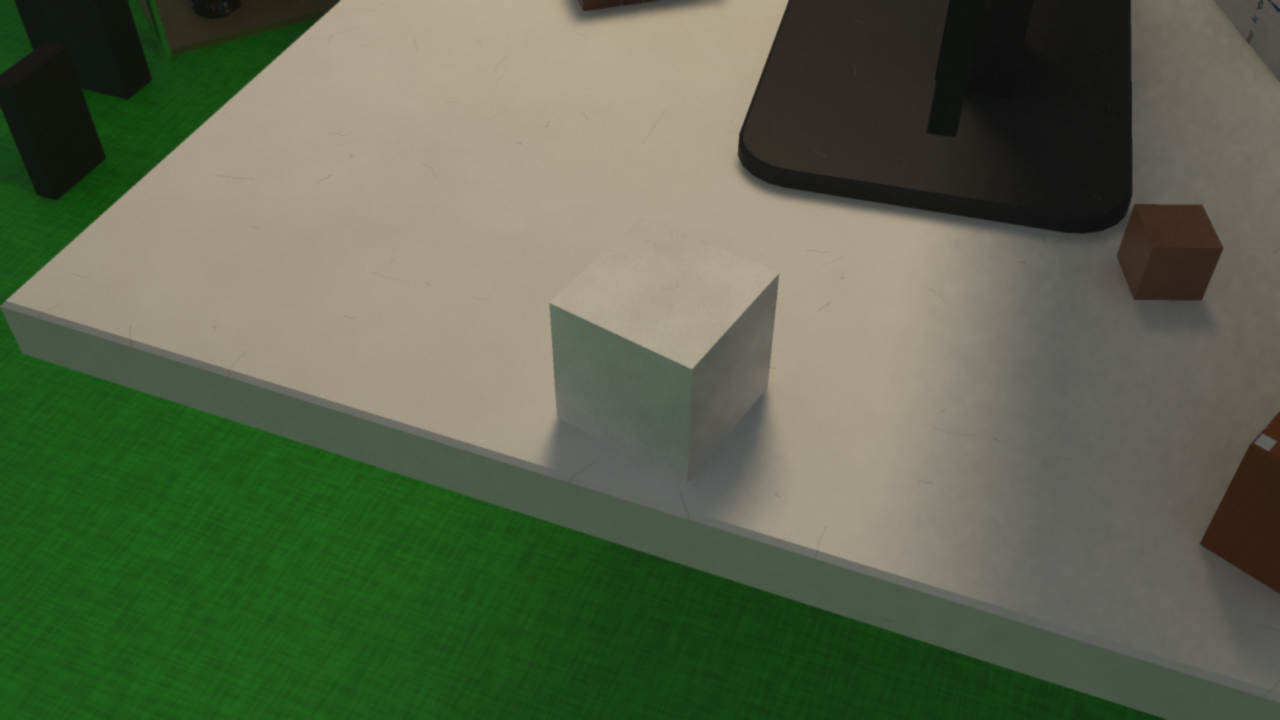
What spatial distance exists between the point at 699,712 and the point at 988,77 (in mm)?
943

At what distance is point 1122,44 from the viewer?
0.622 meters

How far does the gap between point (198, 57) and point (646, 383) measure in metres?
2.128

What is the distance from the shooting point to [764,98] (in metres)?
0.588

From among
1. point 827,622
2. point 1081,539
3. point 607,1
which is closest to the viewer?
point 1081,539

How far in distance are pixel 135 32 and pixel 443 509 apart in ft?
3.748

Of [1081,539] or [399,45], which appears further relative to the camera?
[399,45]

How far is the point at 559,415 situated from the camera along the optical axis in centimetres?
45.8

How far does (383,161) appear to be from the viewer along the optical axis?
1.871 ft

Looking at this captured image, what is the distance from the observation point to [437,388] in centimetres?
47.0

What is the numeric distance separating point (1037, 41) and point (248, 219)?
382mm

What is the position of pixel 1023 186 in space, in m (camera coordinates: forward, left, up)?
(0.541, -0.162, 0.073)

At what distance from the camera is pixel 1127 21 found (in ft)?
2.092

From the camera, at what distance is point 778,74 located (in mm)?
603

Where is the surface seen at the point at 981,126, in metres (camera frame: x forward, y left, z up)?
(0.572, -0.153, 0.105)

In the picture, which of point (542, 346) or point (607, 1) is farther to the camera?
point (607, 1)

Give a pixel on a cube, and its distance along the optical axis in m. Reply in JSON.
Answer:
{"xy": [1169, 252], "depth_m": 0.488}

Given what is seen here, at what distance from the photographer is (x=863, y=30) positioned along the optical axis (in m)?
0.631
